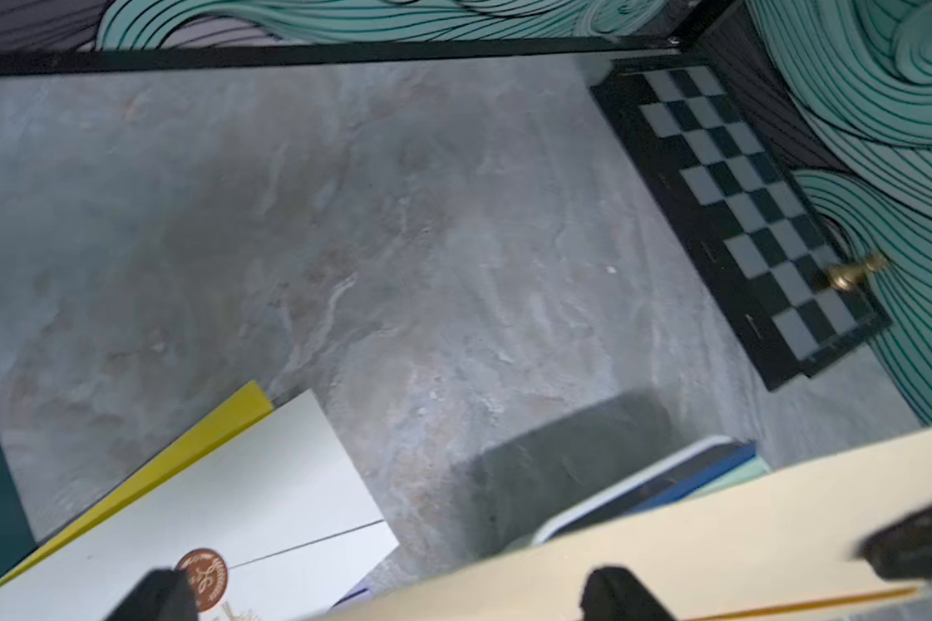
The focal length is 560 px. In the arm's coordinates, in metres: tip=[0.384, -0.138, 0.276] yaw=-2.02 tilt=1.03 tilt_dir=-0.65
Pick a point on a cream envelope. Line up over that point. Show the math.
Cream envelope: at (262, 519)
Where the gripper would land: (242, 609)
Offset right in the image ≈ 0.006 m
Offset up in the image ≈ 0.044 m
Image right, in the arm's axes = (cos(yaw), sin(yaw)) = (cos(-2.02), sin(-2.02)) = (-0.434, -0.901)
Image up, in the arm's axes = (-sin(yaw), cos(yaw)) = (0.901, -0.434)
Move = offset right × image right + offset up × image up = 0.006 × (-0.434, -0.901) + 0.044 × (0.901, -0.434) = (0.037, -0.025) m
Goal = tip + move = (0.384, -0.138) + (0.037, -0.025) = (0.421, -0.163) m
Distance to move = √(0.037² + (-0.025)²) = 0.045 m
Lined up before moving (within 0.02 m)? 0.045 ≥ 0.02, so no
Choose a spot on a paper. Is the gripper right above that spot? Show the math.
Paper: at (744, 571)
Where the gripper would land: (242, 609)
Offset right in the image ≈ 0.116 m
Offset up in the image ≈ 0.006 m
Image right, in the arm's axes = (cos(yaw), sin(yaw)) = (cos(-2.02), sin(-2.02)) = (-0.434, -0.901)
Image up, in the arm's axes = (-sin(yaw), cos(yaw)) = (0.901, -0.434)
Move = offset right × image right + offset up × image up = 0.116 × (-0.434, -0.901) + 0.006 × (0.901, -0.434) = (-0.045, -0.107) m
Goal = tip + move = (0.384, -0.138) + (-0.045, -0.107) = (0.339, -0.245) m
Distance to move = √((-0.045)² + (-0.107)²) = 0.116 m
Lined up (within 0.02 m)? 0.116 ≥ 0.02, so no
